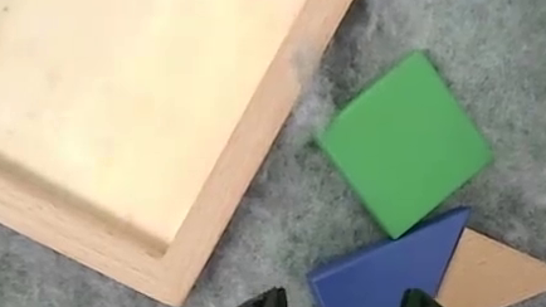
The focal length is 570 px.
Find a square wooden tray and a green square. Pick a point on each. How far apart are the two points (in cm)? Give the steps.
Square wooden tray: pixel (112, 66), depth ≈ 14.8 cm
Green square: pixel (404, 142), depth ≈ 15.1 cm
Difference in the image plane ≈ 7.9 cm
Depth difference = 15.1 − 14.8 = 0.3 cm
Straight-line distance = √(difference in the image plane² + depth difference²) = √(7.9² + 0.3²) = 7.9 cm
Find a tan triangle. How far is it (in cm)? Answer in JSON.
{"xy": [490, 277], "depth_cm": 15.6}
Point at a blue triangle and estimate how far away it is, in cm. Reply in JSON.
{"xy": [359, 290], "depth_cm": 15.3}
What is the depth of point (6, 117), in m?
0.146
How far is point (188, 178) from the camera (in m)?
0.152
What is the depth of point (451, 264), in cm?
15.4
